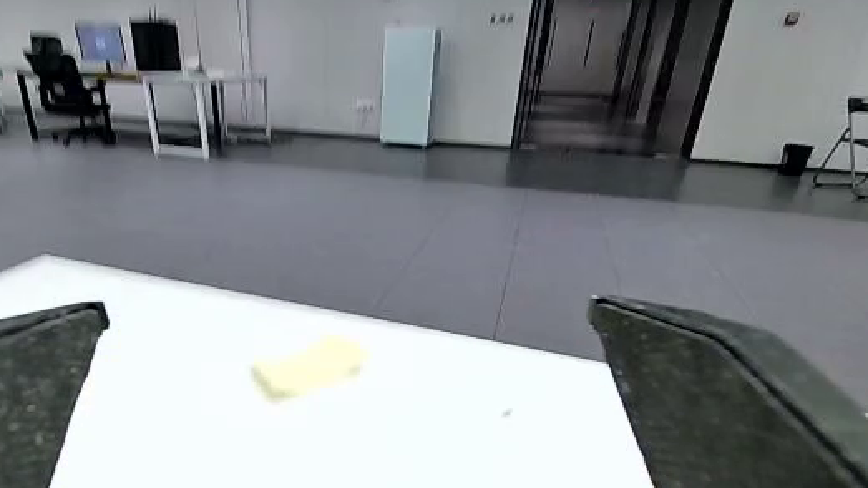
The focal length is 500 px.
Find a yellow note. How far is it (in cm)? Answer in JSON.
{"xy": [307, 366], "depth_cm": 45.7}
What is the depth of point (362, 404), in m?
0.409
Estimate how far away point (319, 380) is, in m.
0.437
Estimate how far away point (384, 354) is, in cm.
47.9
